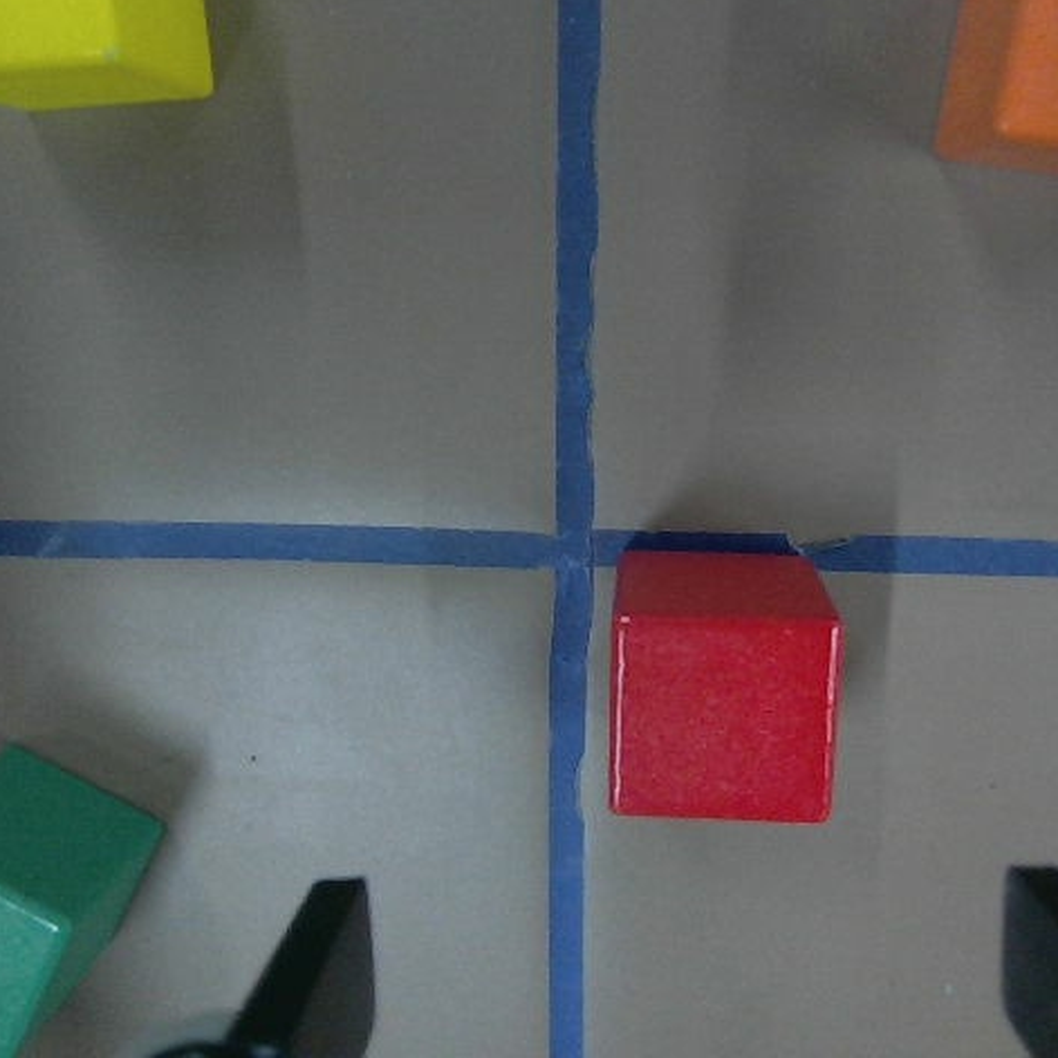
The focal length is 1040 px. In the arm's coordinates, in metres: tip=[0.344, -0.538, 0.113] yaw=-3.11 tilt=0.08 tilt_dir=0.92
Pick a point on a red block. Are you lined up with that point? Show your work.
Red block: at (725, 678)
Where the gripper would land: (674, 733)
Offset right in the picture ~ 0.011 m
Offset up in the picture ~ 0.013 m
Picture right, in the arm's axes = (cos(yaw), sin(yaw)) = (cos(-3.11), sin(-3.11)) = (-1.000, -0.032)
Picture up, in the arm's axes = (-sin(yaw), cos(yaw)) = (0.032, -1.000)
Move = offset right * picture right + offset up * picture up = 0.011 * (-1.000, -0.032) + 0.013 * (0.032, -1.000) = (-0.011, -0.013) m
New position = tip + move = (0.344, -0.538) + (-0.011, -0.013) = (0.333, -0.551) m
Distance to move = sqrt((-0.011)**2 + (-0.013)**2) = 0.017 m
Lined up (within 0.02 m)? 0.017 < 0.02, so yes
